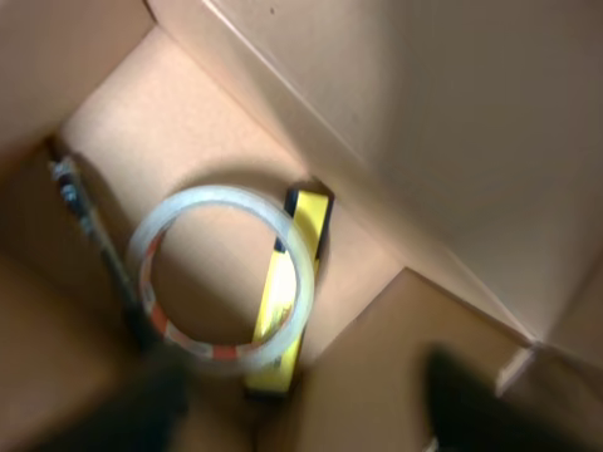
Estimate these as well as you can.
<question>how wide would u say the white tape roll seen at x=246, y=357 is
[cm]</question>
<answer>8.5</answer>
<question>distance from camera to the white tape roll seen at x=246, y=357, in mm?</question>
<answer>202</answer>
